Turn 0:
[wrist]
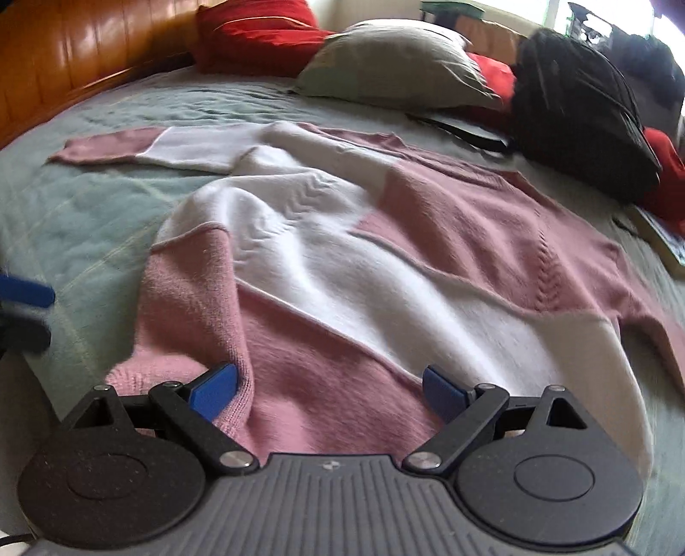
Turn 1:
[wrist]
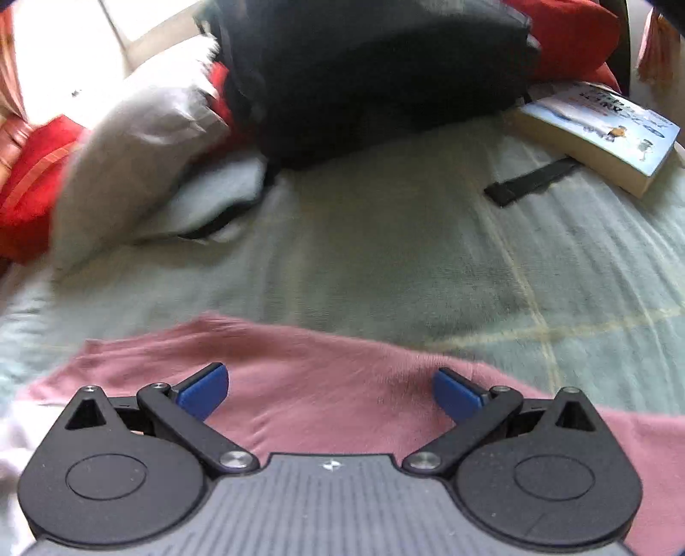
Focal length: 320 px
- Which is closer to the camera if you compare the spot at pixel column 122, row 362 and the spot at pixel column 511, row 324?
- The spot at pixel column 511, row 324.
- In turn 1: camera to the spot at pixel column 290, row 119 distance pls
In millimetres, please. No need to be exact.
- 251 millimetres.
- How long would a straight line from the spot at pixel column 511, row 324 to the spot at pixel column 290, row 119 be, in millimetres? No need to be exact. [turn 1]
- 240 millimetres.
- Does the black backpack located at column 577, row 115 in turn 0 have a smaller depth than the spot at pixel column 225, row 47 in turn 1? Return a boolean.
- False
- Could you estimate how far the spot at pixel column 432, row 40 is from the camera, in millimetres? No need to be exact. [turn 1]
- 192 millimetres.
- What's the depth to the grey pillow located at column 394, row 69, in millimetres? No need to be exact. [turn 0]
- 531 millimetres.
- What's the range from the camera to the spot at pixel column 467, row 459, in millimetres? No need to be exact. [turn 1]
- 55 millimetres.
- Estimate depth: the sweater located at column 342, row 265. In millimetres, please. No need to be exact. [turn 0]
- 224 millimetres.
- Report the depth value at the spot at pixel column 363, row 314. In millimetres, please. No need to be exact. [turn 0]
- 196 millimetres.
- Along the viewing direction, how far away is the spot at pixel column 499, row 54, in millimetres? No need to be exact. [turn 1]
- 199 millimetres.
